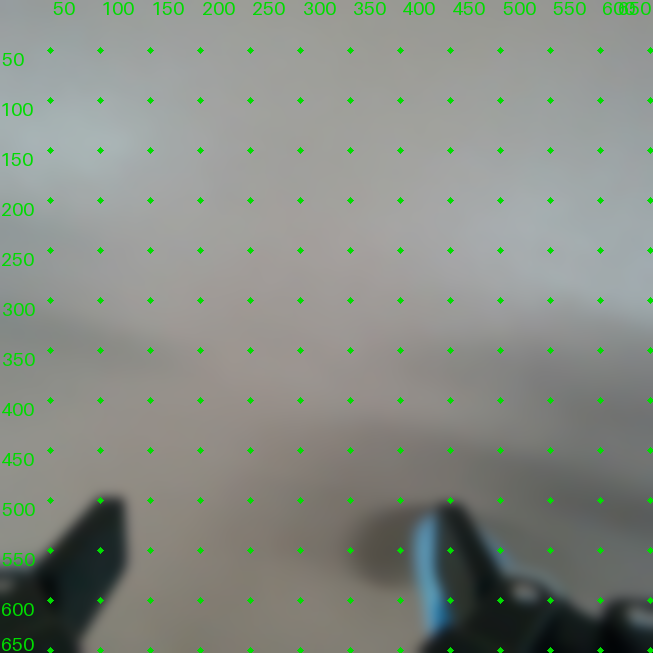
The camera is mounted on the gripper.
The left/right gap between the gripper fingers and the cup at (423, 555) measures 99mm right.
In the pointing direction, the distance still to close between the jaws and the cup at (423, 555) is 254mm.
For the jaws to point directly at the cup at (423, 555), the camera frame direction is down.
